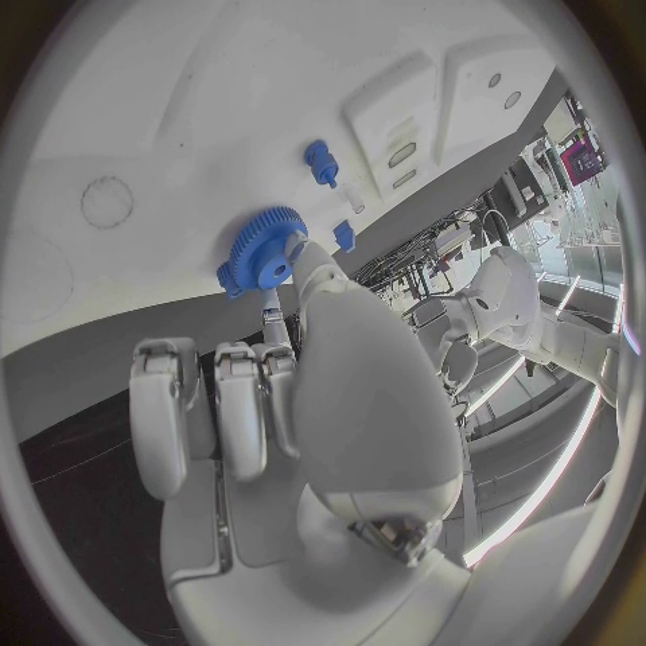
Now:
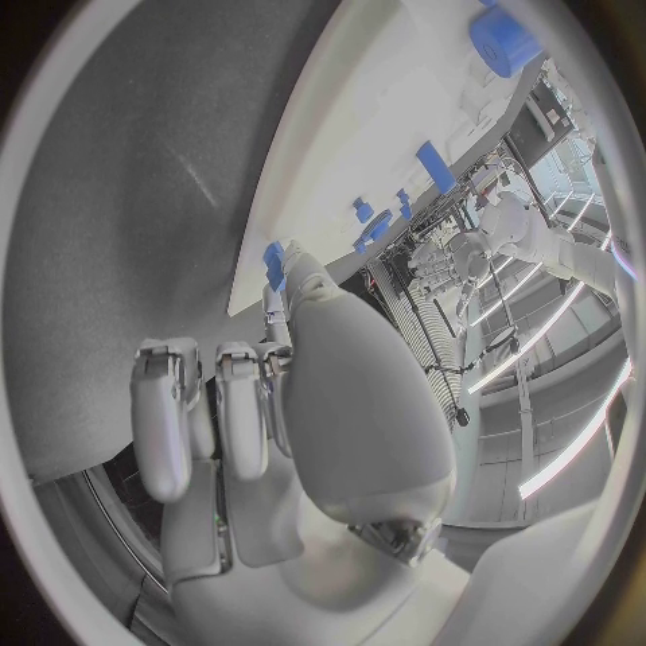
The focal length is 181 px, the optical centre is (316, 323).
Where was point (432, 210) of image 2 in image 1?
[388, 264]
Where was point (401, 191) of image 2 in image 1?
[318, 146]
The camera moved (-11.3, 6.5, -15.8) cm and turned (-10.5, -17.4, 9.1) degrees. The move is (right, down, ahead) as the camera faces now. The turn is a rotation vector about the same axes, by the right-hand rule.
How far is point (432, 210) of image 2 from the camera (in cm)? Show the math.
Same point in image 1: (388, 264)
Lens distortion: too large to triangulate
Depth ~ 60.9 cm
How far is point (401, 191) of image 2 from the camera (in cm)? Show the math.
Same point in image 1: (318, 146)
Lens distortion: too large to triangulate
Depth ~ 21.8 cm
